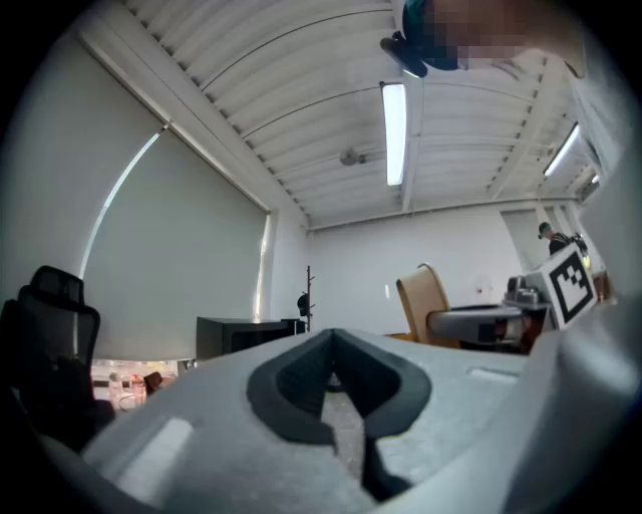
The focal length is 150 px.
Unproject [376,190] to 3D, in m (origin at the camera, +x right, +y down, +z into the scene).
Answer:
(0.879, -1.085, 2.348)

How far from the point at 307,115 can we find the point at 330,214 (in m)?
1.867

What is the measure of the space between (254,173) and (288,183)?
0.588 meters

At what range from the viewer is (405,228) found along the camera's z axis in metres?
2.561

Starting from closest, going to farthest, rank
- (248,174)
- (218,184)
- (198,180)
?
(198,180)
(218,184)
(248,174)

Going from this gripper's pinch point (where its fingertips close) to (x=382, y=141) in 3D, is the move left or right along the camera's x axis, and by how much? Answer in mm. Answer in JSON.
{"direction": "right", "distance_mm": 708}

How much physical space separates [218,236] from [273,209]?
1088mm

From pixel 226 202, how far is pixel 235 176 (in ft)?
1.247

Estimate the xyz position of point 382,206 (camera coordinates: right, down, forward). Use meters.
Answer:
(1.118, -0.930, 2.713)

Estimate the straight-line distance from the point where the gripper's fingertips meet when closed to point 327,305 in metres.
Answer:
2.580

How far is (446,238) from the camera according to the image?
2244 millimetres

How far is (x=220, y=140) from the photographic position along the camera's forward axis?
1.222 meters

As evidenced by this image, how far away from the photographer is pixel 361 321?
229.0cm

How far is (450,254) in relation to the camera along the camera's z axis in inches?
84.34

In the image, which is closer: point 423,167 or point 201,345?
point 201,345

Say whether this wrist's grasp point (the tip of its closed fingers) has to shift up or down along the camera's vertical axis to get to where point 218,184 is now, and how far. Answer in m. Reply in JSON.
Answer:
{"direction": "up", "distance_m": 0.880}

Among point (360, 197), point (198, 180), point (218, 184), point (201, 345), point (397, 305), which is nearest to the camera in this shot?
point (201, 345)

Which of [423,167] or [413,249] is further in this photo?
[413,249]

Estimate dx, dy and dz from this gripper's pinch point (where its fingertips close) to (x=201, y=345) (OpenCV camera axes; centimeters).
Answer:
(-58.8, 37.7, 42.2)

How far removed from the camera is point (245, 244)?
5.908ft

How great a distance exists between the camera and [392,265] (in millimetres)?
2438

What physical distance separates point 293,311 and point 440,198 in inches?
129.22

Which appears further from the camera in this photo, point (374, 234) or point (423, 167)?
point (374, 234)

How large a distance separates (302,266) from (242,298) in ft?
4.117

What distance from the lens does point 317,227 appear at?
9.932 feet

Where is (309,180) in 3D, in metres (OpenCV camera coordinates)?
(-0.224, -1.139, 2.159)

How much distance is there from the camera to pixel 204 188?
128.7cm
